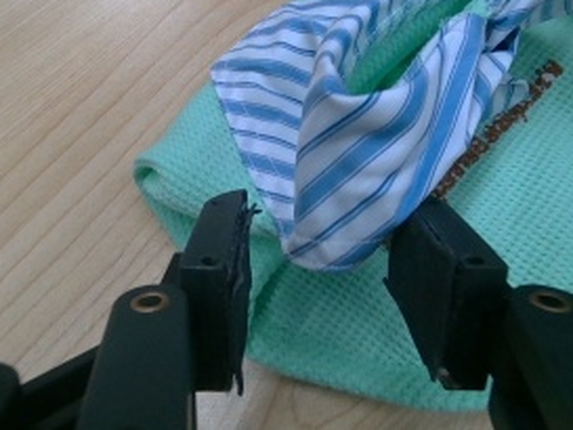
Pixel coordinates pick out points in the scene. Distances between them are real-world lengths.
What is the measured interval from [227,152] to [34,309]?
78 millimetres

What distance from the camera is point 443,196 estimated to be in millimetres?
150

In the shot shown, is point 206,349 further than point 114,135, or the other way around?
point 114,135

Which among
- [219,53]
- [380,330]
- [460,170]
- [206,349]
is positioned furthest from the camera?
[219,53]

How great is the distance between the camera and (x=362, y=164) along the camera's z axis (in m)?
0.088

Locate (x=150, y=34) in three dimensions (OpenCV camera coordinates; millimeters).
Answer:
(-56, -74, 183)

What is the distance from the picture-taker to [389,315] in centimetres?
13.7

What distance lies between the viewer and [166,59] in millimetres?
178

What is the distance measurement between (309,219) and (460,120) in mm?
35

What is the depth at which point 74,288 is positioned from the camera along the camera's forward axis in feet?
0.469

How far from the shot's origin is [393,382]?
0.128 m

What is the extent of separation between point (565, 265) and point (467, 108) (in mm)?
84

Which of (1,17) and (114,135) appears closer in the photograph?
(114,135)

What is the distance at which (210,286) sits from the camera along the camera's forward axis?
74 mm

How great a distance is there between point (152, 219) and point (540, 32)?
0.531 feet

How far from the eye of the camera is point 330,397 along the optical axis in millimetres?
130

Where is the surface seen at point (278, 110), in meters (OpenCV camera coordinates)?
(-0.002, -0.023, 0.101)
